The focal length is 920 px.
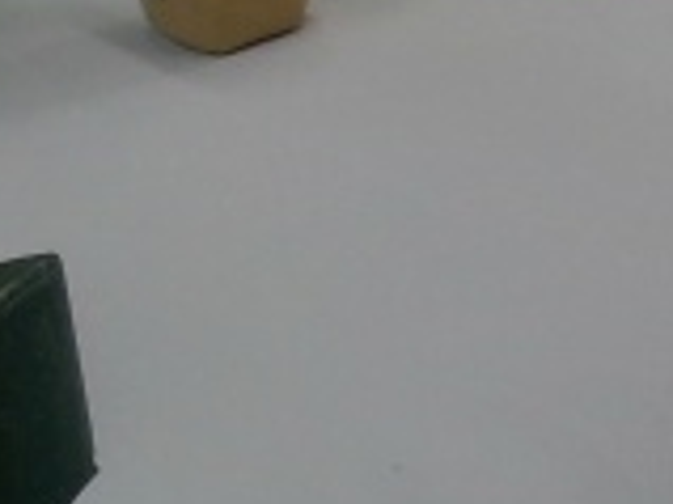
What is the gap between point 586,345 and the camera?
0.228 metres

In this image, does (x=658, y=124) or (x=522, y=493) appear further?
(x=658, y=124)

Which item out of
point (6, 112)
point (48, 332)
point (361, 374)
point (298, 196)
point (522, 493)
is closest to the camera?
point (48, 332)

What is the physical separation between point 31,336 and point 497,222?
21.1 cm

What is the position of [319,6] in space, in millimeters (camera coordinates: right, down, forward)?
(-6, -119, 467)

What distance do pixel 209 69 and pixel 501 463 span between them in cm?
26.4

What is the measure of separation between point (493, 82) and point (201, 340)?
6.84 inches

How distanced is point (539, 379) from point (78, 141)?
223mm

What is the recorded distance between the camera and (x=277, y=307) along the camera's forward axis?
26.5 centimetres

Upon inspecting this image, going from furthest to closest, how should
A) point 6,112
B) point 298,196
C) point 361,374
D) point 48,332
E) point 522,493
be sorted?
1. point 6,112
2. point 298,196
3. point 361,374
4. point 522,493
5. point 48,332

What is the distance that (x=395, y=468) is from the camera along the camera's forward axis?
0.205 metres

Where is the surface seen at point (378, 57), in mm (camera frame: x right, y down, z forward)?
(20, -83, 404)

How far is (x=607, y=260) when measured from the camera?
0.256m

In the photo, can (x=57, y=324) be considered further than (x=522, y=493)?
No

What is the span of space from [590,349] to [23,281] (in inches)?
6.61

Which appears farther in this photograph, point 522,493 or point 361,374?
point 361,374

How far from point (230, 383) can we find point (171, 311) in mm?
40

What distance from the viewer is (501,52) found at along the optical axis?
390mm

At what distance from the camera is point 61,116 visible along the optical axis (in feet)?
1.299

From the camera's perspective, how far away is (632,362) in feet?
0.718

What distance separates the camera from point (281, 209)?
1.014ft

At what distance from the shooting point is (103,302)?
11.02 inches

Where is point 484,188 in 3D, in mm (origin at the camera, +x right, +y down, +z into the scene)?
(49, -21, 300)
